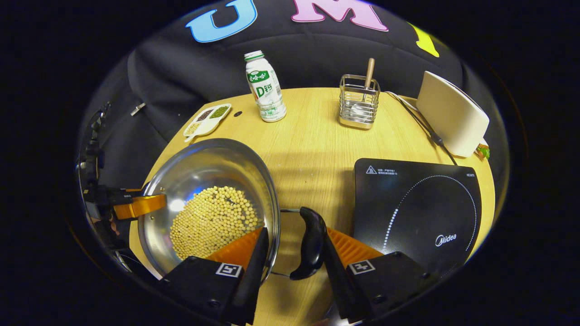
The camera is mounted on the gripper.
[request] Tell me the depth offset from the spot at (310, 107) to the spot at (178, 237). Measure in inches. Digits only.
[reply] -7.4
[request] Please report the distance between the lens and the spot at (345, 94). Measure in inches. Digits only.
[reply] 9.0
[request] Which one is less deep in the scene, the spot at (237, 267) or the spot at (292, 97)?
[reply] spot at (237, 267)
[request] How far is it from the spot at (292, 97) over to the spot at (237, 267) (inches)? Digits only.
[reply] 18.6
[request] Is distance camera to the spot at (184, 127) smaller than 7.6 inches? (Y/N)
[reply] N
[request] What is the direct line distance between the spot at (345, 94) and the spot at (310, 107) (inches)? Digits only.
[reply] 5.6
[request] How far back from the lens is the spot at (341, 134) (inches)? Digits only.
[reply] 11.0
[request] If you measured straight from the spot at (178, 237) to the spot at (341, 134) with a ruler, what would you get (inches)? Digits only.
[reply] 15.2
